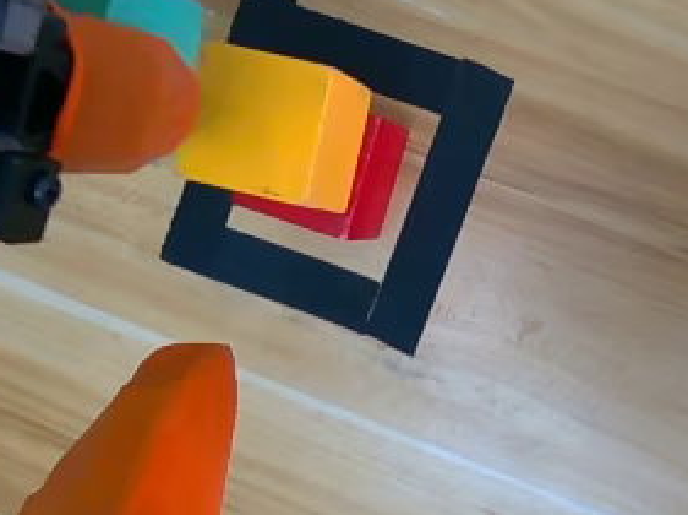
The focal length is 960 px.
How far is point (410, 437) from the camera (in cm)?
34.6
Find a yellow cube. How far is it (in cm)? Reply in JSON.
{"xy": [282, 118], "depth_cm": 26.0}
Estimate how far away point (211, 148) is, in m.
0.264
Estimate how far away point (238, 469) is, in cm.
35.8
